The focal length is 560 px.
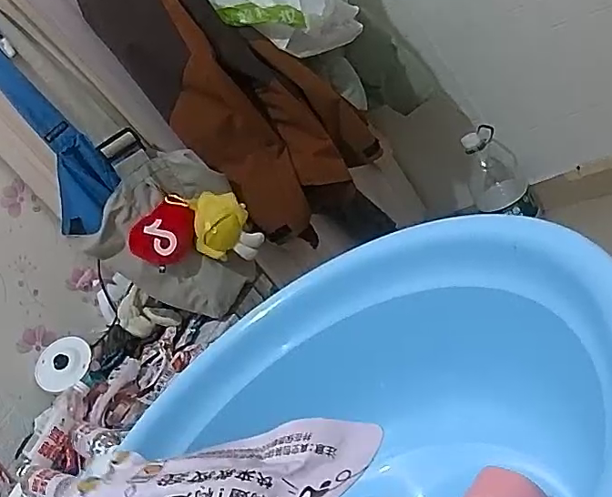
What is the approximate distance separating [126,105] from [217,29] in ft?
0.709

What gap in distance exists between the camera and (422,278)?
0.858 ft

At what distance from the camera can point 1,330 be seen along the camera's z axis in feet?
3.597

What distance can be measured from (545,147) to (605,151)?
16.9 centimetres

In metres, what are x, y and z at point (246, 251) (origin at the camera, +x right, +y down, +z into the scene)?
(-0.099, 0.005, 0.941)

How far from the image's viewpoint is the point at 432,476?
0.806ft

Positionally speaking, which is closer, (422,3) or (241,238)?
(241,238)

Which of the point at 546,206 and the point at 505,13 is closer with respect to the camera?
the point at 505,13

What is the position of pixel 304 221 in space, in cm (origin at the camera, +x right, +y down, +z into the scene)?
(-0.2, -5.1, 106.3)

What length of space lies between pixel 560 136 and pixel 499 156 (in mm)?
185

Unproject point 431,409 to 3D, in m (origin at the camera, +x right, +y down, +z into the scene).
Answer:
(0.064, 0.078, 0.267)

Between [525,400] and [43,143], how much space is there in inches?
44.42

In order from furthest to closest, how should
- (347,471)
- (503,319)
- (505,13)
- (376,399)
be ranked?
(505,13) → (376,399) → (503,319) → (347,471)

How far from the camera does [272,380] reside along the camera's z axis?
296mm

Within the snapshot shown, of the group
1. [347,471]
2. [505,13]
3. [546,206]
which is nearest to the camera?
[347,471]

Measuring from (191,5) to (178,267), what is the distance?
0.474 metres

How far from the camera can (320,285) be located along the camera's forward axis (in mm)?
295

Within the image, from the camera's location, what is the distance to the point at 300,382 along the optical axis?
0.966 feet

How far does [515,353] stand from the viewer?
222 millimetres

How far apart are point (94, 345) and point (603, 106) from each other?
138.7 cm

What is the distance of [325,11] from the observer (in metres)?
0.994

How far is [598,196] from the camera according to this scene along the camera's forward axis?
1.404 metres
